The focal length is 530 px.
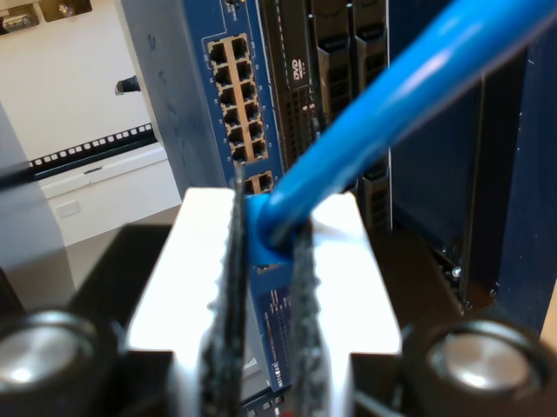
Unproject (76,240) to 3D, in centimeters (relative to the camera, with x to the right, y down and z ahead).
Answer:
(-120.7, 19.5, 308.8)

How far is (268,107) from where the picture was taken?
0.354 metres

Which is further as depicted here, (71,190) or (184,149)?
(71,190)

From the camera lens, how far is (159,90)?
46.0cm

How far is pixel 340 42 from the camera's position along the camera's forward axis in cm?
33.9

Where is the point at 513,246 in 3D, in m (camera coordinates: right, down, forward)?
(0.223, 0.039, 0.521)

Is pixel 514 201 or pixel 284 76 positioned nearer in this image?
pixel 284 76

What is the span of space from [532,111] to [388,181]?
140 mm

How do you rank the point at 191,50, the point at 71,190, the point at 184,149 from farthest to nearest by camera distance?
the point at 71,190, the point at 184,149, the point at 191,50

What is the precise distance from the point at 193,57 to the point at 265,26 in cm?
4.7

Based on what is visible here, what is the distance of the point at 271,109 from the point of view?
356mm

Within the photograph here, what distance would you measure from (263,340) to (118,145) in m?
0.665

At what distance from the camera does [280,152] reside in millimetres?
375

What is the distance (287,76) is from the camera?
1.117 ft

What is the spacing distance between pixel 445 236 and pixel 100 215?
2770 millimetres

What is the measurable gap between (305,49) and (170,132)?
0.649 feet

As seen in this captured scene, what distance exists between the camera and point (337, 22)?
0.331 m

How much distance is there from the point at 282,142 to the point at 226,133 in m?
0.041

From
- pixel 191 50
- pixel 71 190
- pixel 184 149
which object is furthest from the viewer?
pixel 71 190

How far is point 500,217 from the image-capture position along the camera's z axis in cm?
51.0

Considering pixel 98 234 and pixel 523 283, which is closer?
pixel 523 283

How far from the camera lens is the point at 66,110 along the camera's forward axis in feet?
10.569

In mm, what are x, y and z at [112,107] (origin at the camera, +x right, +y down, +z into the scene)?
(-1073, -621, 3327)
